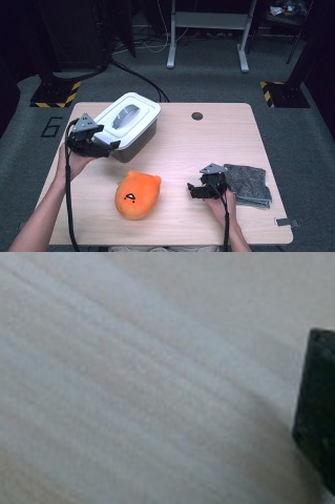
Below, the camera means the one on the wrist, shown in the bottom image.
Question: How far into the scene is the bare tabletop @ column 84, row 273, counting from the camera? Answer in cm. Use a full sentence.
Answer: The bare tabletop @ column 84, row 273 appears at a camera distance of 11.8 cm.

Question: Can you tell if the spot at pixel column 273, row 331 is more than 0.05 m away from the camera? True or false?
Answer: True.

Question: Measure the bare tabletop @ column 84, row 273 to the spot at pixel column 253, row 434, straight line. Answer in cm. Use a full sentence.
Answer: In the real scene, the bare tabletop @ column 84, row 273 and the spot at pixel column 253, row 434 are separated by 4.7 cm, point to point.

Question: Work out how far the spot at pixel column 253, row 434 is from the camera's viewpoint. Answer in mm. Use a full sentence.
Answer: Looking through the camera, the spot at pixel column 253, row 434 is about 111 mm away.

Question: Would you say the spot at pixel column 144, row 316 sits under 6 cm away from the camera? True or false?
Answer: False.

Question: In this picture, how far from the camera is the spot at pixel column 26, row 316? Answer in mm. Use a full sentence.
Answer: Relative to the camera, the spot at pixel column 26, row 316 sits at a depth of 111 mm.

